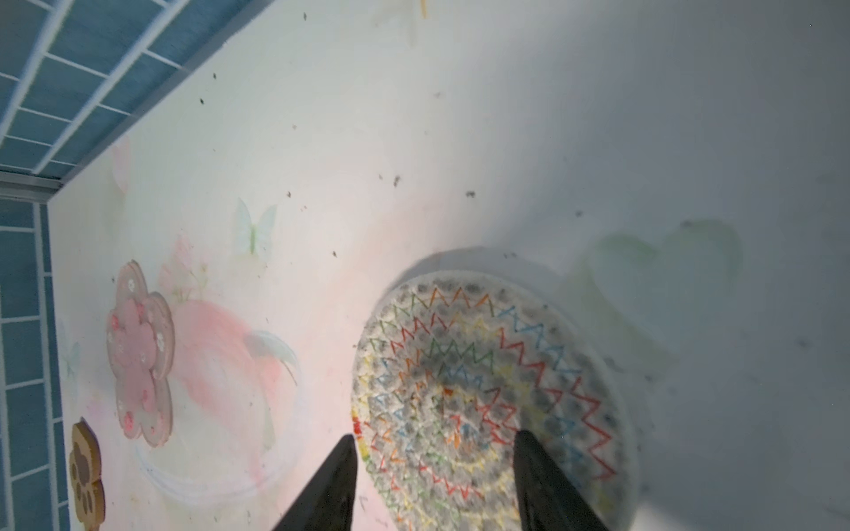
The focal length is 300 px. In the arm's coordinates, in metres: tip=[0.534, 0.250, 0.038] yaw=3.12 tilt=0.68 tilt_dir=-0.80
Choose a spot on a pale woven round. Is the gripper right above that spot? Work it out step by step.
Pale woven round: at (473, 363)
Going straight down, the gripper lands at: (447, 429)
Offset right in the image ~ 0.011 m
Offset up in the image ~ 0.023 m
Image right, in the arm's axes = (cos(yaw), sin(yaw)) = (cos(3.12), sin(3.12)) = (-1.000, 0.022)
Image up, in the arm's axes = (-sin(yaw), cos(yaw)) = (-0.022, -1.000)
Move = offset right * image right + offset up * image up = 0.011 * (-1.000, 0.022) + 0.023 * (-0.022, -1.000) = (-0.012, -0.023) m
New position = tip + move = (0.534, 0.250) + (-0.012, -0.023) = (0.522, 0.227) m
Length of the move = sqrt((-0.012)**2 + (-0.023)**2) = 0.026 m
Lined up (within 0.02 m)? 0.026 >= 0.02, so no
